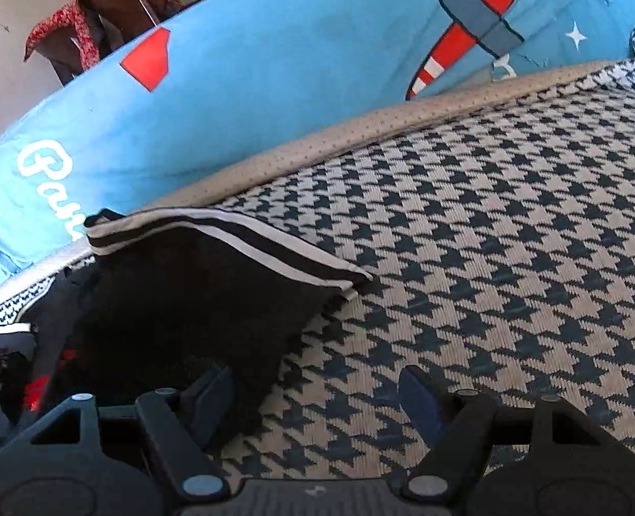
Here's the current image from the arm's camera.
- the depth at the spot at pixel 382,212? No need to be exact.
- Roughly 26 cm from the viewpoint.
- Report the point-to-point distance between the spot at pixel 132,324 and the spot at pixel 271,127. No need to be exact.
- About 22 cm.
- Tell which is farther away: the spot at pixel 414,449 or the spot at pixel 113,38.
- The spot at pixel 113,38 is further away.
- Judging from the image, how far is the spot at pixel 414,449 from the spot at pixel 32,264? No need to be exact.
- It's about 51 cm.
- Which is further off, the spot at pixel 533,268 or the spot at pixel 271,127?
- Looks like the spot at pixel 271,127.
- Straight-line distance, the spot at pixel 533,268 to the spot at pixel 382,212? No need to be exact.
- Close to 11 cm.
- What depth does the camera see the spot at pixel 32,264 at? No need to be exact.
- Depth: 41 cm.
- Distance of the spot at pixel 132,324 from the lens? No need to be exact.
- 23 cm or so.
